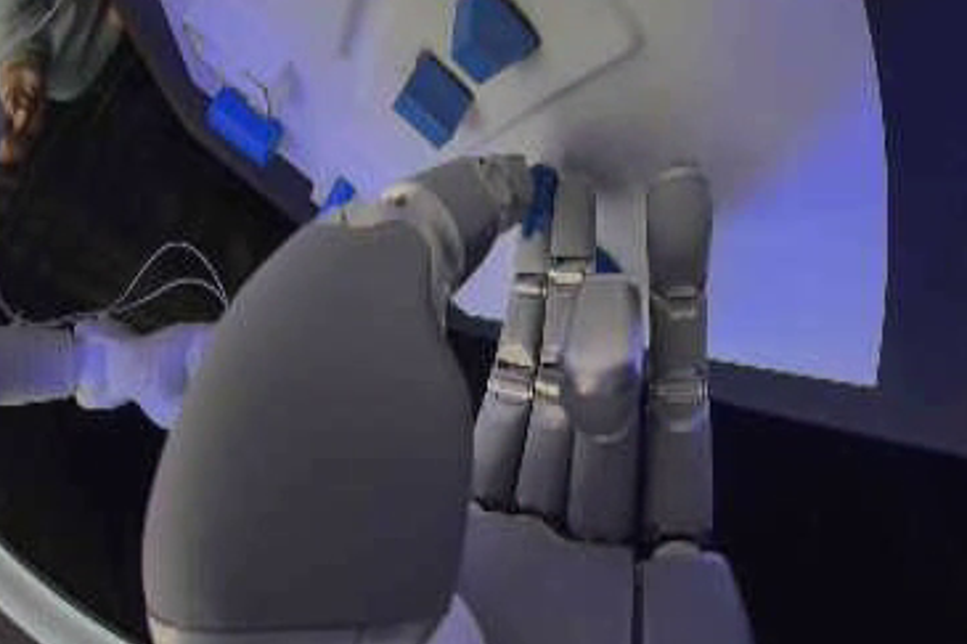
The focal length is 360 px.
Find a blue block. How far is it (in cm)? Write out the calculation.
Pixel: (491, 33)
Edges: (457, 0), (510, 62)
Span in pixels = √((510 − 457)² + (62 − 0)²) = 82 px
Real span ≈ 1.9 cm
Depth = focal length × real span ÷ span in pixels = 360 × 1.9 ÷ 82 = 8.3 cm
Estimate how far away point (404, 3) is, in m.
0.10
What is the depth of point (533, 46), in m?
0.08
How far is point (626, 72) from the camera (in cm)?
8.4
